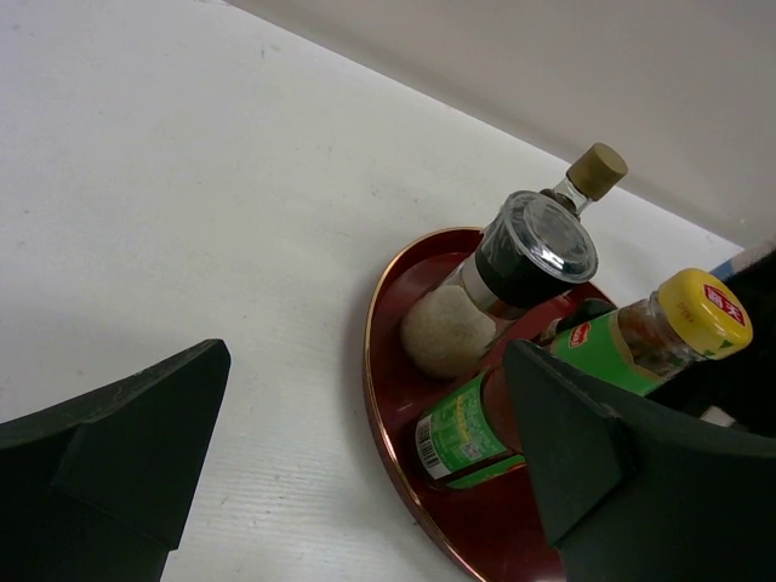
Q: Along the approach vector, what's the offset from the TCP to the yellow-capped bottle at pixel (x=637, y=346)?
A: 1.5 cm ahead.
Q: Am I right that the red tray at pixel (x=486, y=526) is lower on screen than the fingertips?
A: Yes.
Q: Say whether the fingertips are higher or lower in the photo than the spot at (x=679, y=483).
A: The fingertips are higher in the photo.
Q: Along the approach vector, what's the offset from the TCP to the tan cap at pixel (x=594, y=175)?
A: 16.7 cm ahead.
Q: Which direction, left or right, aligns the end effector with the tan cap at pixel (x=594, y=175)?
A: Hmm, right.
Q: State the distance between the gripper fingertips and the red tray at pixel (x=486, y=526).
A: The gap is 20.4 cm.
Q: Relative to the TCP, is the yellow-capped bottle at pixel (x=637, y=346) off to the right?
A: yes
